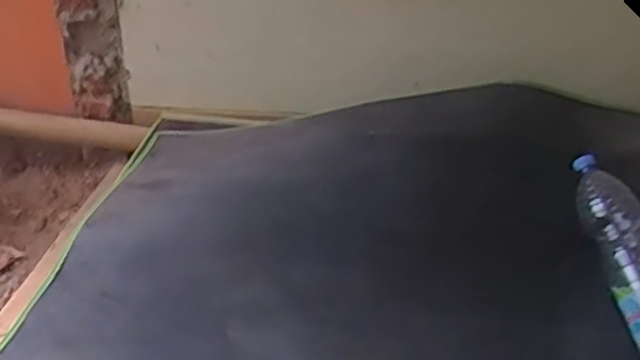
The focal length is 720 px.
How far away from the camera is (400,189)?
3.726ft

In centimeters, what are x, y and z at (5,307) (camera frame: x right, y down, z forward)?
(-53.3, 21.6, 117.9)

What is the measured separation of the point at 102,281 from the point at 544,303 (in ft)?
2.169

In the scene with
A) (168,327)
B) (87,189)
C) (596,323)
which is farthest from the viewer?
(87,189)

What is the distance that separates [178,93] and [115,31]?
0.220 m

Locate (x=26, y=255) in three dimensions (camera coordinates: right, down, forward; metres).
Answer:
(-0.565, 0.145, 1.346)

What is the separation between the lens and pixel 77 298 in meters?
1.088

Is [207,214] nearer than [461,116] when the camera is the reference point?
No

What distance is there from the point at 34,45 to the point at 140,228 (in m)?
0.594

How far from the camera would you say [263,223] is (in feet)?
4.023

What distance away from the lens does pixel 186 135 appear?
142.7 cm

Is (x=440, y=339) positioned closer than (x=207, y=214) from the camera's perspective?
Yes

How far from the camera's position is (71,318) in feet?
3.465

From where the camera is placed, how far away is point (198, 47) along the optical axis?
5.084 feet

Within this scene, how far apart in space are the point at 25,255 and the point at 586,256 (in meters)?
0.986

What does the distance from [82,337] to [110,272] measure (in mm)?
135

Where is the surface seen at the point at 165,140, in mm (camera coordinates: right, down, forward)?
(-314, -81, 1455)

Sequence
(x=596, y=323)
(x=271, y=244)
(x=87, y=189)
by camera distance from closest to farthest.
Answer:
(x=596, y=323)
(x=271, y=244)
(x=87, y=189)

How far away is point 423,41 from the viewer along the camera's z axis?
3.801ft

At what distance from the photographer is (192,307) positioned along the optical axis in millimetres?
1109

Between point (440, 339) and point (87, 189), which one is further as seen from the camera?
point (87, 189)

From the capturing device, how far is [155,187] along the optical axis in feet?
4.266

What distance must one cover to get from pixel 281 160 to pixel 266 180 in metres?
0.054
